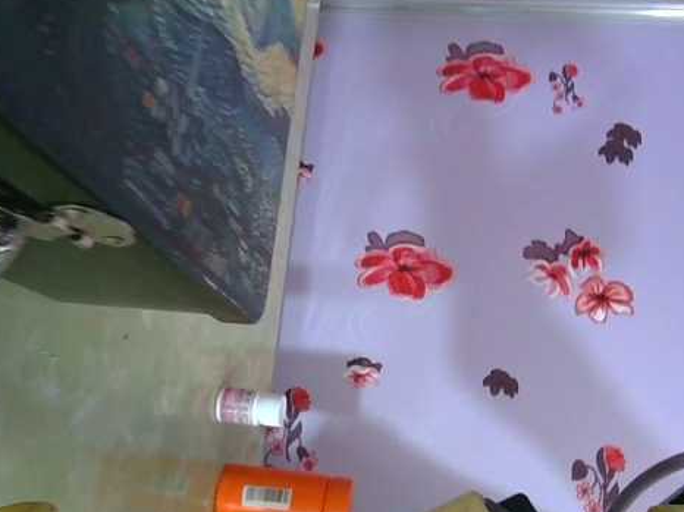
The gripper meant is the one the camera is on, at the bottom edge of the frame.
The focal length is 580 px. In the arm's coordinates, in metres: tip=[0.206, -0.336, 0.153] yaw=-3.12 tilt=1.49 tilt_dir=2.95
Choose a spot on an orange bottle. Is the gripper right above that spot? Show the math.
Orange bottle: at (269, 500)
Going straight down, the gripper lands at: (348, 498)
Gap right in the image ≈ 0.191 m (as if seen from straight overhead; perspective puts the point's pixel left of the landing spot)
Gap up in the image ≈ -0.331 m
Image right, in the arm's axes = (cos(yaw), sin(yaw)) = (cos(-3.12), sin(-3.12)) = (-1.000, -0.022)
Image up, in the arm's axes = (-sin(yaw), cos(yaw)) = (0.022, -1.000)
Move = gap right · image right + gap up · image up = 0.191 · (-1.000, -0.022) + (-0.331) · (0.022, -1.000) = (-0.198, 0.327) m
New position = tip + move = (0.206, -0.336) + (-0.198, 0.327) = (0.008, -0.009) m
Distance to move = √((-0.198)² + 0.327²) = 0.382 m
Lined up (within 0.02 m)? 0.382 ≥ 0.02, so no
